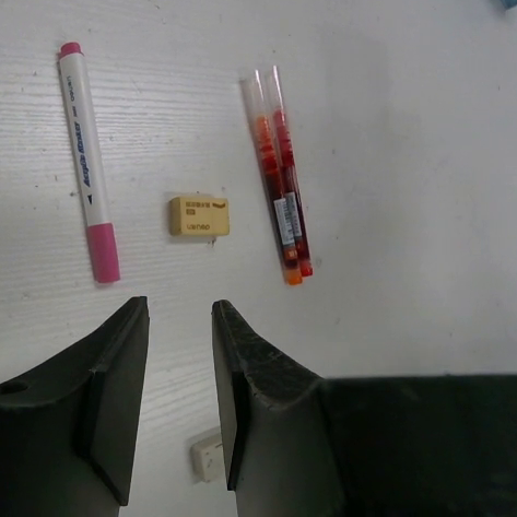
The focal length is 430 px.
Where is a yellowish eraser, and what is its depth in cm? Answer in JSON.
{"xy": [198, 215], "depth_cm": 24.0}
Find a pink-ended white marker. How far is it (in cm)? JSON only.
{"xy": [72, 62], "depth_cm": 21.1}
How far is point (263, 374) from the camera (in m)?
0.081
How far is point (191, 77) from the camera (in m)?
0.256
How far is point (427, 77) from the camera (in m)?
0.378
